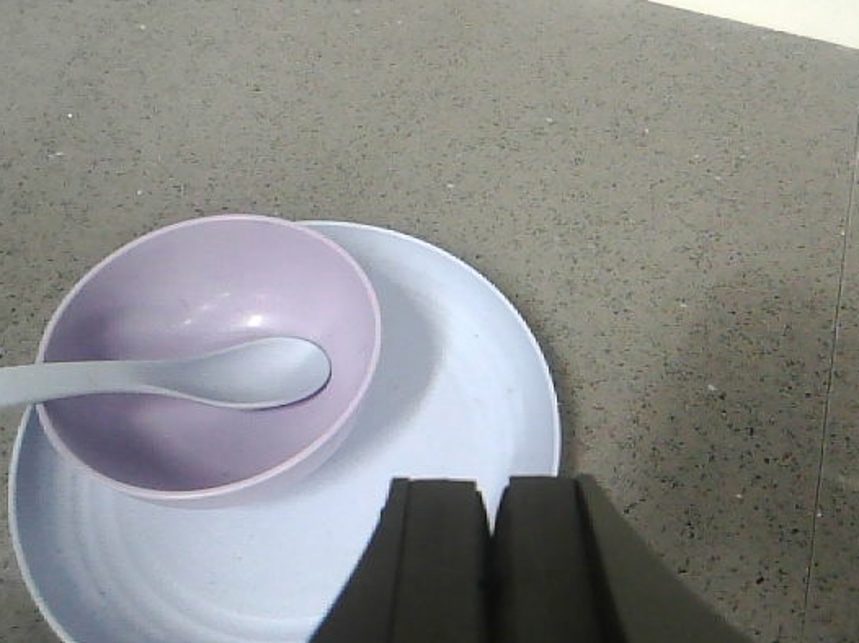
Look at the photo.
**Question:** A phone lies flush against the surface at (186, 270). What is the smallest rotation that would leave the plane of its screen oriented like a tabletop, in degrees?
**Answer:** 68

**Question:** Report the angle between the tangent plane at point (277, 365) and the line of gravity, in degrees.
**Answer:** 82

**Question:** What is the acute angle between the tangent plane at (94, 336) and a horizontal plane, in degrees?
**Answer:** 62

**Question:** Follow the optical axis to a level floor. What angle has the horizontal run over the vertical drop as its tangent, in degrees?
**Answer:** 35

